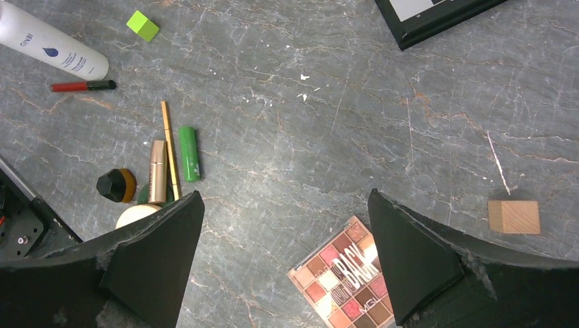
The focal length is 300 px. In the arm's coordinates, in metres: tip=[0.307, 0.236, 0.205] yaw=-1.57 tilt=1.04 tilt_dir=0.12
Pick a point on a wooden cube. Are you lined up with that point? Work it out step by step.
Wooden cube: at (513, 214)
Going straight down, the gripper lands at: (320, 202)
Offset right in the image ≈ 0.182 m
Offset up in the image ≈ -0.011 m
Image right, in the arm's axes = (cos(yaw), sin(yaw)) = (cos(-1.57), sin(-1.57)) = (0.001, -1.000)
Image up, in the arm's axes = (-sin(yaw), cos(yaw)) = (1.000, 0.001)
Move = offset right × image right + offset up × image up = 0.182 × (0.001, -1.000) + (-0.011) × (1.000, 0.001) = (-0.011, -0.182) m
Goal = tip + move = (0.307, 0.236) + (-0.011, -0.182) = (0.296, 0.054) m
Distance to move = √((-0.011)² + (-0.182)²) = 0.182 m
Lined up (within 0.02 m)? 0.182 ≥ 0.02, so no
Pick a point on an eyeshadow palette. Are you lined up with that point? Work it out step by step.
Eyeshadow palette: at (336, 278)
Going straight down, the gripper lands at: (320, 202)
Offset right in the image ≈ 0.018 m
Offset up in the image ≈ -0.081 m
Image right, in the arm's axes = (cos(yaw), sin(yaw)) = (cos(-1.57), sin(-1.57)) = (0.001, -1.000)
Image up, in the arm's axes = (-sin(yaw), cos(yaw)) = (1.000, 0.001)
Move = offset right × image right + offset up × image up = 0.018 × (0.001, -1.000) + (-0.081) × (1.000, 0.001) = (-0.081, -0.018) m
Goal = tip + move = (0.307, 0.236) + (-0.081, -0.018) = (0.226, 0.218) m
Distance to move = √((-0.081)² + (-0.018)²) = 0.083 m
Lined up (within 0.02 m)? 0.083 ≥ 0.02, so no
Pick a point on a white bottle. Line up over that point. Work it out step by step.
White bottle: at (29, 35)
Going straight down, the gripper lands at: (320, 202)
Offset right in the image ≈ -0.305 m
Offset up in the image ≈ 0.179 m
Image right, in the arm's axes = (cos(yaw), sin(yaw)) = (cos(-1.57), sin(-1.57)) = (0.001, -1.000)
Image up, in the arm's axes = (-sin(yaw), cos(yaw)) = (1.000, 0.001)
Move = offset right × image right + offset up × image up = -0.305 × (0.001, -1.000) + 0.179 × (1.000, 0.001) = (0.179, 0.305) m
Goal = tip + move = (0.307, 0.236) + (0.179, 0.305) = (0.486, 0.541) m
Distance to move = √(0.179² + 0.305²) = 0.354 m
Lined up before moving (within 0.02 m)? 0.354 ≥ 0.02, so no
